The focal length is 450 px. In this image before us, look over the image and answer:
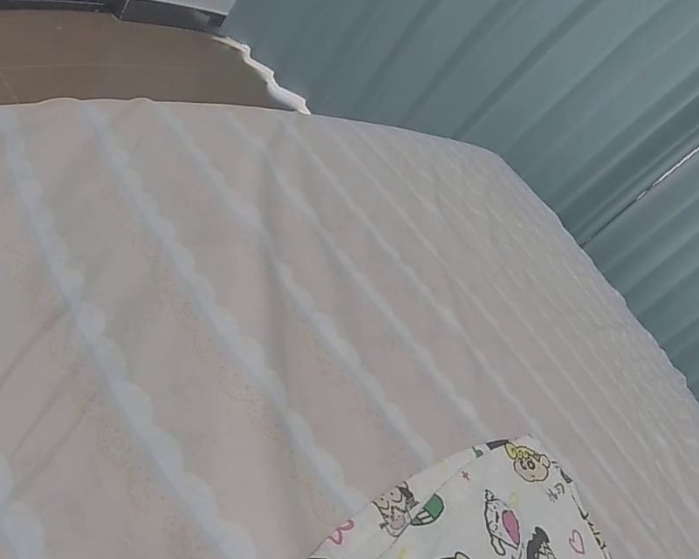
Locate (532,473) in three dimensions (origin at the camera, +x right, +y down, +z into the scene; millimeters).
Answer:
(152, 160, 336)

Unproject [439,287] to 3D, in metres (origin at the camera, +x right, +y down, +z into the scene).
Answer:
(0.095, 0.007, 0.489)

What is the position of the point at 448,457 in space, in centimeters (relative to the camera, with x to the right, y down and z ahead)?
(7.0, 13.0, 31.2)

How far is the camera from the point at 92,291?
0.266m

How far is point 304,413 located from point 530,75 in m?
1.403

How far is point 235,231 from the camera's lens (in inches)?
14.68

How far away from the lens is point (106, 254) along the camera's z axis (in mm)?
291

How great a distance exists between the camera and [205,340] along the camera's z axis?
0.282 m

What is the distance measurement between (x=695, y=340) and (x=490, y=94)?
101.7cm

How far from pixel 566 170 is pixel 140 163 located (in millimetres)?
1257

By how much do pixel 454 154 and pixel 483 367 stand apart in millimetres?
599

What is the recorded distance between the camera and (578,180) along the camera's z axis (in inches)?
50.83

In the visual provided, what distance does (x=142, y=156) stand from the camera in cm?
38.4

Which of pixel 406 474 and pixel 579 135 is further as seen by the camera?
pixel 579 135

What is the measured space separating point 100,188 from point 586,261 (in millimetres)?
1034

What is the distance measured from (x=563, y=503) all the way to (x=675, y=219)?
3.867ft

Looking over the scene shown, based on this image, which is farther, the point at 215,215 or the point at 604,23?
the point at 604,23

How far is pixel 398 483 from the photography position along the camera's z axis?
271mm

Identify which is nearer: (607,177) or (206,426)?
(206,426)

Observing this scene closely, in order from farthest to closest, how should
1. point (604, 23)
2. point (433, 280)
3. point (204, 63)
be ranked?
point (204, 63) > point (604, 23) > point (433, 280)

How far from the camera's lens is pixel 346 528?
0.228m

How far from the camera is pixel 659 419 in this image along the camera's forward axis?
2.052ft

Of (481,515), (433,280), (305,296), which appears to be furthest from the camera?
(433,280)
